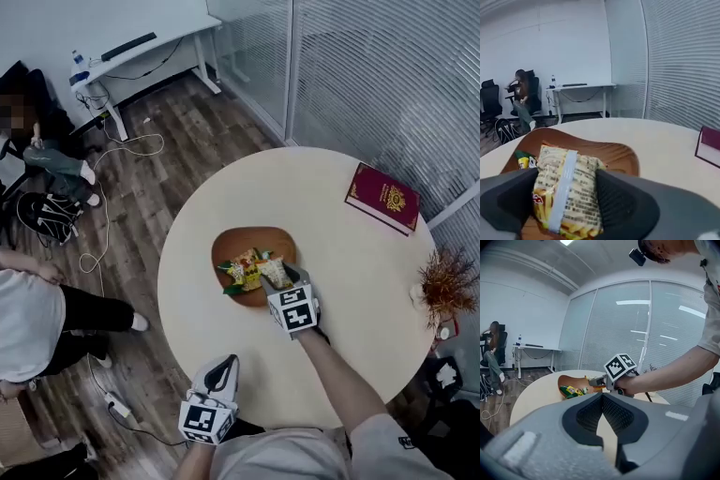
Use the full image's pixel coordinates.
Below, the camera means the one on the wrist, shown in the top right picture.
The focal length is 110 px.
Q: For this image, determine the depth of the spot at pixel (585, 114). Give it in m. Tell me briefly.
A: The depth is 2.37 m.
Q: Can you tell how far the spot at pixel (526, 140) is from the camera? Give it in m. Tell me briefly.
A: 0.20 m, roughly.
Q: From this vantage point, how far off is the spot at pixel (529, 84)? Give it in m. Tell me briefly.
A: Around 1.74 m.
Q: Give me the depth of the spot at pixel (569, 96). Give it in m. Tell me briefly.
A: Around 2.04 m.
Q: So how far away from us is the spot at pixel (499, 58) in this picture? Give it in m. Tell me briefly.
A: 1.52 m or so.
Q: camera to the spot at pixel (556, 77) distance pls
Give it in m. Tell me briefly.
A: That's 1.97 m.
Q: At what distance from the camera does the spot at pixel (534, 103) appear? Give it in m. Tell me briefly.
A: Looks like 1.78 m.
